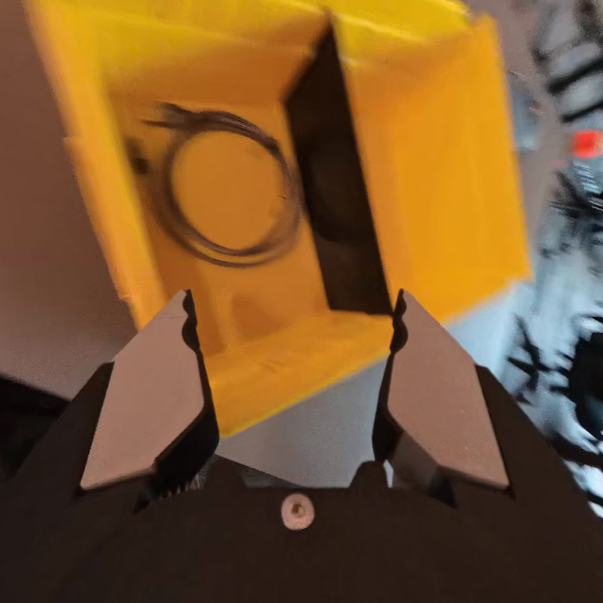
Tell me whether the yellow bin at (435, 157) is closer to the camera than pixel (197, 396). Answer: no
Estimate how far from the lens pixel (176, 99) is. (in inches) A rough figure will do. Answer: 8 inches
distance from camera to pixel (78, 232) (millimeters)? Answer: 175 millimeters
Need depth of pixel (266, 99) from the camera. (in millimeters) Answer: 232 millimeters
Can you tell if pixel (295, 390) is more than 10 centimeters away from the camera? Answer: yes
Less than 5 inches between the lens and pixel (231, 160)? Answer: no
